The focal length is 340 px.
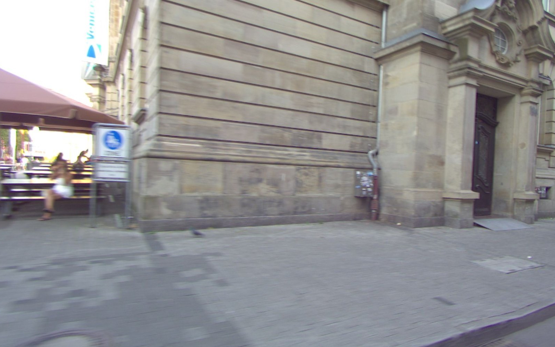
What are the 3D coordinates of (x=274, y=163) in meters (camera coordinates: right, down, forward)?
(-0.07, -0.23, 8.55)

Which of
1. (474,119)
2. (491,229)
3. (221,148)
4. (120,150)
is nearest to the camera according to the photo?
(120,150)

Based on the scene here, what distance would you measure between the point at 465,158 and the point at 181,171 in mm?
7606

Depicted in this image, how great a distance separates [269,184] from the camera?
8449 millimetres

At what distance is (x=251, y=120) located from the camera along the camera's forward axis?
333 inches

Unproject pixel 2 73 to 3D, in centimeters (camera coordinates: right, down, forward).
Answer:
(-664, -232, 864)

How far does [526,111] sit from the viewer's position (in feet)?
35.7

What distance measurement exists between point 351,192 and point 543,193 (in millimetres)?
9366

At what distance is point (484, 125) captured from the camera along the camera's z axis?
443 inches

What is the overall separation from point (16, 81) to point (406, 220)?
10.0 m

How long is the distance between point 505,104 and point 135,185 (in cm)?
1150

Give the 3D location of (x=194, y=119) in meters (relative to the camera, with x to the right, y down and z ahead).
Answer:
(-1.88, -1.18, 7.85)

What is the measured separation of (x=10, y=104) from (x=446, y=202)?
34.8ft

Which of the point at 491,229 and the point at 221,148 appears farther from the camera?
the point at 491,229

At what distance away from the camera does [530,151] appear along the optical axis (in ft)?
39.6

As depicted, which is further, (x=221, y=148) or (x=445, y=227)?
(x=445, y=227)

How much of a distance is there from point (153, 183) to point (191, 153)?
1.02 m

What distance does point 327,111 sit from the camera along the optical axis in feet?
31.5

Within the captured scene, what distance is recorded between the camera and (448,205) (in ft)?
30.9

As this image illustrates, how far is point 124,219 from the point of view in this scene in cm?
745

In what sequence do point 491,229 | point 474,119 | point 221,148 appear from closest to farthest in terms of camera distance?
point 221,148
point 491,229
point 474,119

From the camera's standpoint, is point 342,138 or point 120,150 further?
point 342,138

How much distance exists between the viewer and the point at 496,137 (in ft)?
37.0
